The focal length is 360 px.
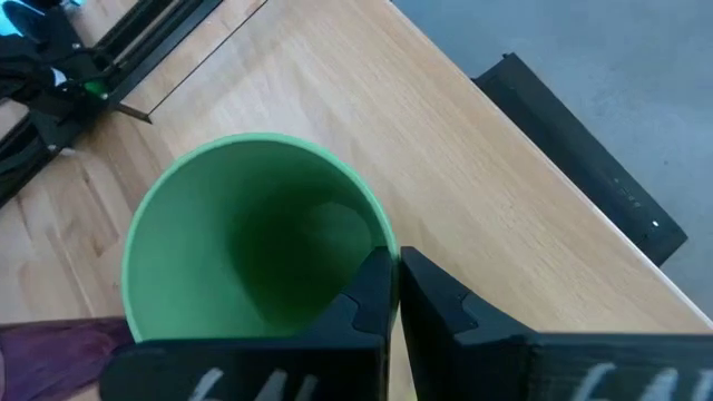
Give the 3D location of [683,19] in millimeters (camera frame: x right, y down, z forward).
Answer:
(910, -516, 1019)

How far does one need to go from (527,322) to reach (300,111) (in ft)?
0.641

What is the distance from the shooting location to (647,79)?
1022mm

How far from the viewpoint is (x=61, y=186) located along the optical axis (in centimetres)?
50.6

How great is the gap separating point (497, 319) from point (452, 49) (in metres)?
1.276

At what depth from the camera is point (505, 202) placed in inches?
8.25

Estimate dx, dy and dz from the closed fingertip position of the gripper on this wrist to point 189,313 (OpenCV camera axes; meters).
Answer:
(-0.068, 0.019, 0.009)

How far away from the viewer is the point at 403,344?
21.5 cm

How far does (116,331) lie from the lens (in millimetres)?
387

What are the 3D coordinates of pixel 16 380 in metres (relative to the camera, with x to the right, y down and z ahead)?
(-0.274, 0.141, 0.282)

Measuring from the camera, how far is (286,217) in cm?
16.7

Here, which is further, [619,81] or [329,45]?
[619,81]

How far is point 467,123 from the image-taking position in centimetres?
22.2

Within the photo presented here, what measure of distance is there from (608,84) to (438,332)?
49.83 inches

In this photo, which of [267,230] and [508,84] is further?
[508,84]

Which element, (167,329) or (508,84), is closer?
(167,329)

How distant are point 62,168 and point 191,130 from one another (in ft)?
1.243

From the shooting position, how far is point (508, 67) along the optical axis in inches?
26.82

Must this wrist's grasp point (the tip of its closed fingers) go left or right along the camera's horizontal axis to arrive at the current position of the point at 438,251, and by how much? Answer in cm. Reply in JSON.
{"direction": "right", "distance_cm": 3.4}

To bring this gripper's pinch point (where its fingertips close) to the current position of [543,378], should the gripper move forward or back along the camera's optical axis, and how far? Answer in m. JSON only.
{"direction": "back", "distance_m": 0.074}

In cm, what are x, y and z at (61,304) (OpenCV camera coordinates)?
(-40.2, 13.8, 47.5)

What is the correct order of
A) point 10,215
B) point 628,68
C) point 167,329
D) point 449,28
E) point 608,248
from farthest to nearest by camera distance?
point 449,28
point 628,68
point 10,215
point 608,248
point 167,329

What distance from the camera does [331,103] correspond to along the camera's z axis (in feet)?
0.816

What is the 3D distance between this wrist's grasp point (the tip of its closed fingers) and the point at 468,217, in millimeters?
117

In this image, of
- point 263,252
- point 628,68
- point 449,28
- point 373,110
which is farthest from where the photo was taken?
point 449,28

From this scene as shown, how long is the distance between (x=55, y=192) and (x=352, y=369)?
647 millimetres

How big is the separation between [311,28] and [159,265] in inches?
8.27
